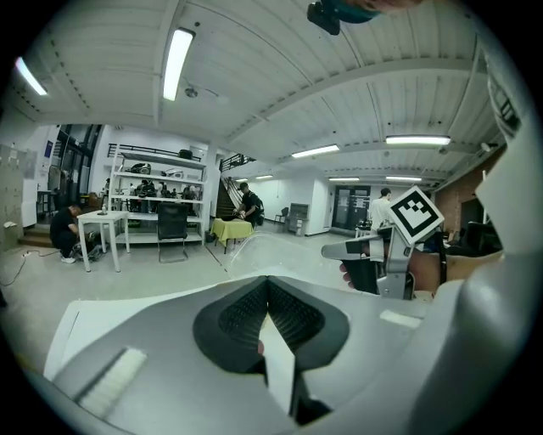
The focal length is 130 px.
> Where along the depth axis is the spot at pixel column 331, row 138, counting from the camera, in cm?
It's 273.8 centimetres away.
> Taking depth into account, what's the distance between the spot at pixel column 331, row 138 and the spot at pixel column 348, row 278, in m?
It comes to 3.575 metres.
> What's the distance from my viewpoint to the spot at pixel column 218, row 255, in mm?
The spot at pixel column 218, row 255 sits about 2417 millimetres away.
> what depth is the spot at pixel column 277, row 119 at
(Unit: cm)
237.8 centimetres from the camera.
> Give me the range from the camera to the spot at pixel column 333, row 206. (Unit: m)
5.915 metres or so.
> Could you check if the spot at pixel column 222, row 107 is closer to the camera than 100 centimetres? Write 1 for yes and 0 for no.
0
